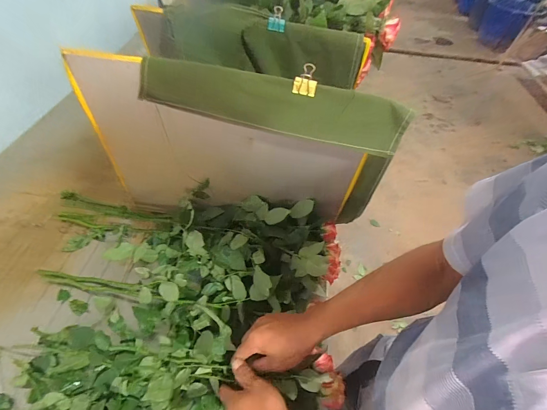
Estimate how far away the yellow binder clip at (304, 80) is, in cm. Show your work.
Edges: (308, 62), (308, 96)
Real size ≈ 5.0 cm
Size in the image = 96 - 62 = 34 px
Focal length ≈ 280 px
Distance = focal length · real size / size in the image = 280 · 5.0 / 34 = 41.2 cm
